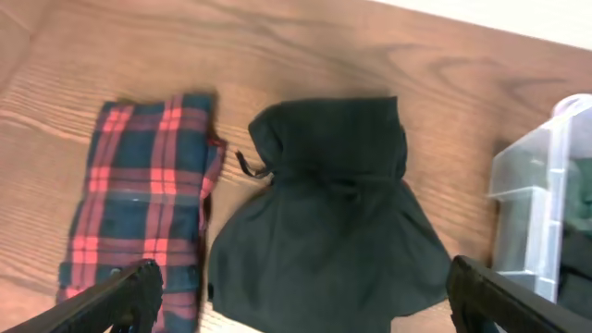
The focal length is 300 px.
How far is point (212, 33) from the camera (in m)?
0.465
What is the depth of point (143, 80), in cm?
44.4
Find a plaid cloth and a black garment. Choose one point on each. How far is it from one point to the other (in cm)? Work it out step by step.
Plaid cloth: pixel (154, 157), depth ≈ 35.4 cm
Black garment: pixel (329, 260), depth ≈ 33.8 cm
Gap across the image ≈ 23.6 cm
Depth gap = 35.4 − 33.8 = 1.6 cm
Total distance = √(gap across the image² + depth gap²) = √(23.6² + 1.6²) = 23.7 cm
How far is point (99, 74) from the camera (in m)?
0.446
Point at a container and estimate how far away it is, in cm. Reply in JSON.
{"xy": [535, 172], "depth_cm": 31.7}
